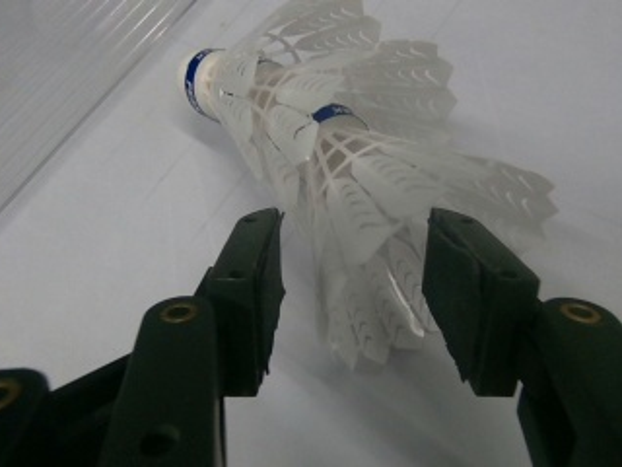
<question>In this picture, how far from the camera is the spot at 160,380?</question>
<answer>~5.8 cm</answer>
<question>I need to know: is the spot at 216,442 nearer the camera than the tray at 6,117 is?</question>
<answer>yep</answer>
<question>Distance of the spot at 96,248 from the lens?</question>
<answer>~16.4 cm</answer>
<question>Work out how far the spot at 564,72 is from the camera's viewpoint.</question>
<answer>~15.0 cm</answer>
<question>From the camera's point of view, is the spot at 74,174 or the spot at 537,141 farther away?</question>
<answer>the spot at 74,174</answer>
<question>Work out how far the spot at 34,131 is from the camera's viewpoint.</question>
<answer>~19.7 cm</answer>
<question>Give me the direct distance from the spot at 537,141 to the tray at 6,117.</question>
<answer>~23.3 cm</answer>
